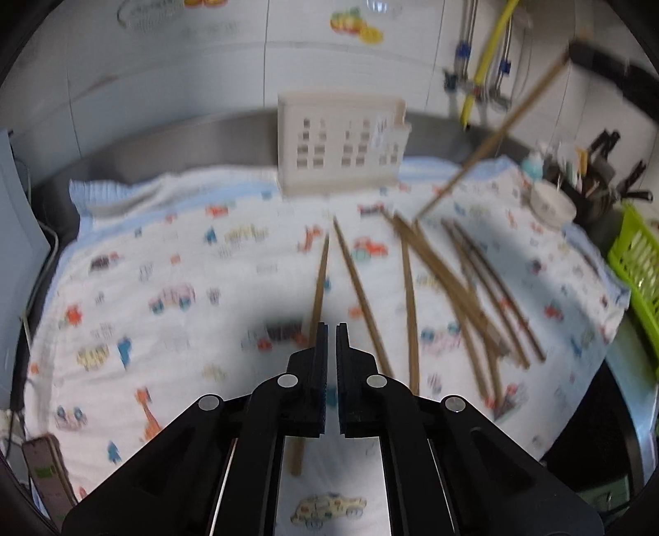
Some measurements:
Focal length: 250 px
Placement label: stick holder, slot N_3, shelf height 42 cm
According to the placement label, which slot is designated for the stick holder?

Slot N_3

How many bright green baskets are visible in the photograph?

One

Quick sanity check: point (386,85) more than 34 in out from the camera?

no

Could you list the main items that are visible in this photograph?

The view includes brown sticks, a printed cloth, a pale perforated basket, a green basket, a small bowl, dark-handled utensils, a phone-like device, and black grippers.

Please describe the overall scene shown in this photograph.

A black two-fingered gripper extends over a white cloth printed with colorful vehicles and animals, on which several thin brown sticks are lying. A pale perforated basket stands at the back of the cloth in front of a tiled wall. Another dark gripper at the upper right appears to hold a similar stick, and dark-handled utensils and a bright green basket are visible on the right.

